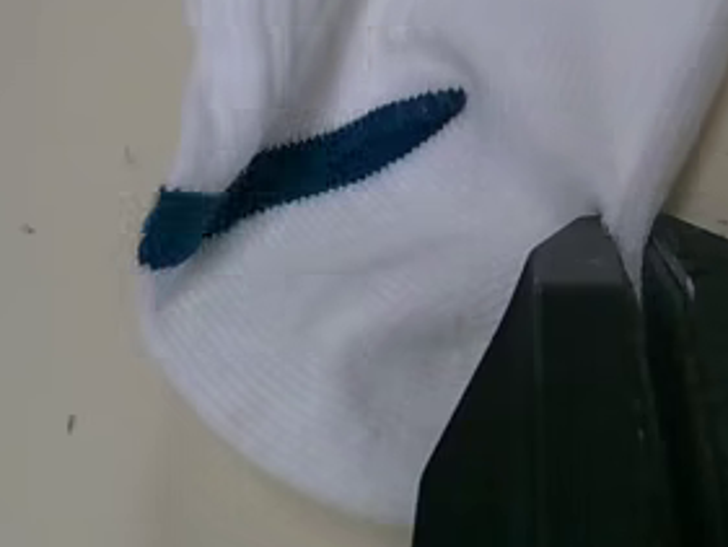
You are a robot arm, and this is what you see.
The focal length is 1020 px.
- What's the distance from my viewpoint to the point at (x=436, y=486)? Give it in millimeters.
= 68
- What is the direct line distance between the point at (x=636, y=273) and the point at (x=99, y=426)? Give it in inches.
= 2.4
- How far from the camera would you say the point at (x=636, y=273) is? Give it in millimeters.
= 88
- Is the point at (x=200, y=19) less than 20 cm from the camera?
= Yes
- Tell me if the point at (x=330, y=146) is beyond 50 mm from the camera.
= Yes
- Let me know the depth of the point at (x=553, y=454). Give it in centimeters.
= 6.3
